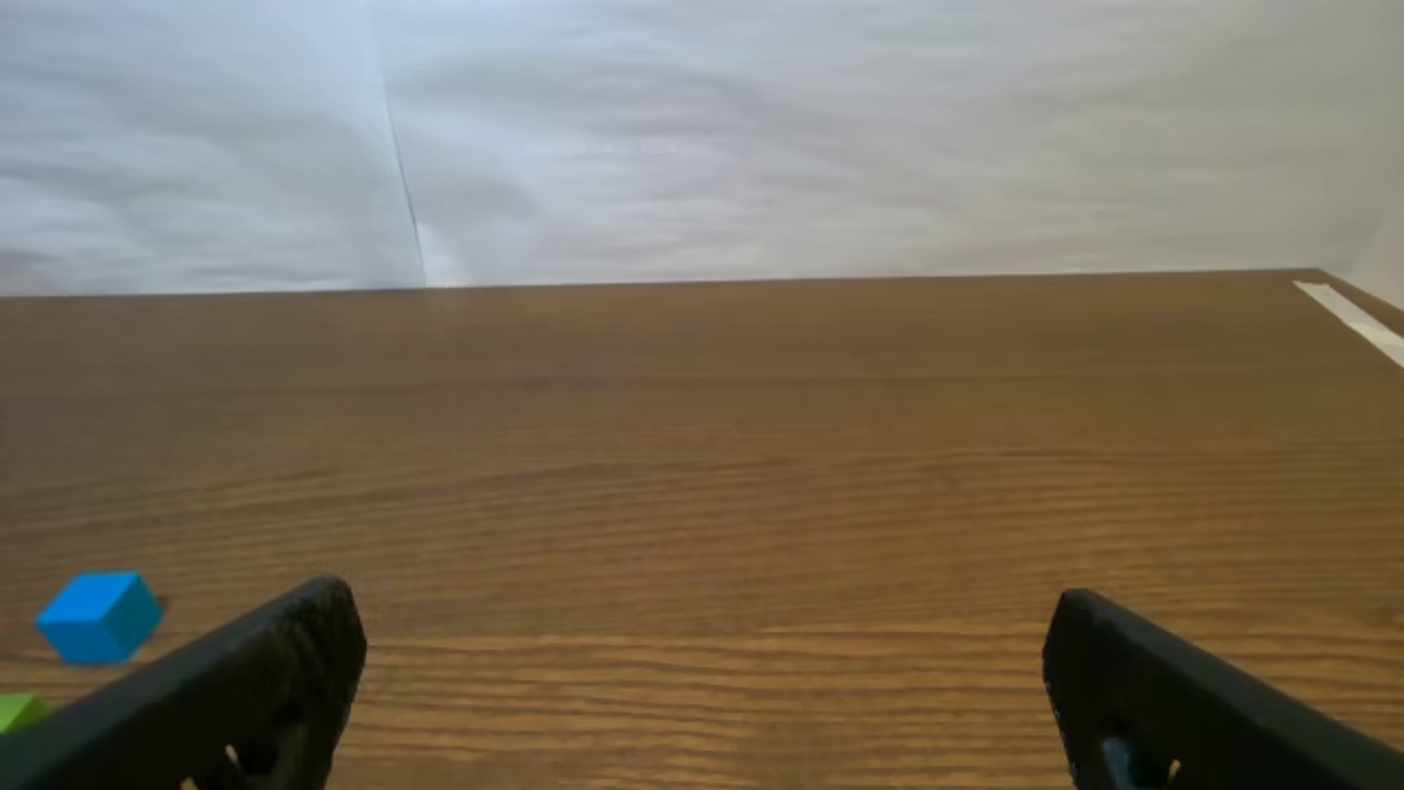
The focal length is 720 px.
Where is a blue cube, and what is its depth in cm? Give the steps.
Position in the image: (97, 617)
Opposite edges: (68, 583), (134, 650)
Apparent span = sqrt((134 - 68)^2 + (650 - 583)^2) = 94 px
True span: about 4.0 cm
Depth = focal length * true span / apparent span = 720 * 4.0 / 94 = 30.6 cm
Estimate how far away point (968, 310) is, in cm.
58.5
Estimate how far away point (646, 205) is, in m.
0.60
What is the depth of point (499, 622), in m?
0.32
